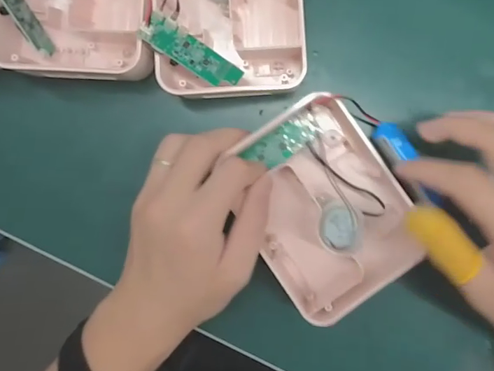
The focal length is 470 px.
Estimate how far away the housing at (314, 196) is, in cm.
32.5
